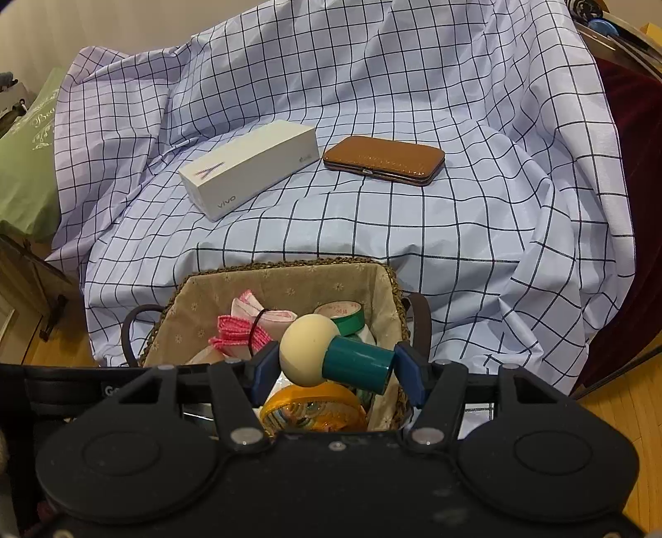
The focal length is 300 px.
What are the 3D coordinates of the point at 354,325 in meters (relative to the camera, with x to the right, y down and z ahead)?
(0.013, 0.047, 0.268)

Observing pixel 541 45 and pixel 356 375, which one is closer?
pixel 356 375

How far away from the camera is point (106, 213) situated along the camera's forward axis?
0.420 meters

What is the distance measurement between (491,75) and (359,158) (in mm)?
302

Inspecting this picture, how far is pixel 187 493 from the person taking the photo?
0.119 ft

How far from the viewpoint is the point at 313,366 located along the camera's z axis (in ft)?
0.403

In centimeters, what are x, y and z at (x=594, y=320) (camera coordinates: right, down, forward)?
(28.8, 5.5, 25.8)

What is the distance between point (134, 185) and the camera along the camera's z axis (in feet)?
1.555

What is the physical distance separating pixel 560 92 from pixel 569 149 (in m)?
0.071

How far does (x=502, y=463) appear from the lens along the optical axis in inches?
1.70

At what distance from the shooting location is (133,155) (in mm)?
479

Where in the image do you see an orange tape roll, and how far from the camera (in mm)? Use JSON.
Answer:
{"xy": [313, 407], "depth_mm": 204}

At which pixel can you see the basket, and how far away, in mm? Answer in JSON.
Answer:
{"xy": [291, 267], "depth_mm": 310}

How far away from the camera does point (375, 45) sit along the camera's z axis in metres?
0.449

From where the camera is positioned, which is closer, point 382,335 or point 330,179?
point 382,335

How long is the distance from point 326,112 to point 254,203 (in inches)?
11.86

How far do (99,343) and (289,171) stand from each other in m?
0.404

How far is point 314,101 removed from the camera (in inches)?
22.17

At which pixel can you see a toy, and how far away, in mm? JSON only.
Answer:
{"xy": [355, 364], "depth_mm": 117}

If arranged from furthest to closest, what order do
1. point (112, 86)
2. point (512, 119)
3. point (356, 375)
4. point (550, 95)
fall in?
point (112, 86) > point (512, 119) > point (550, 95) > point (356, 375)

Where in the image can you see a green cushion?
(25, 166)
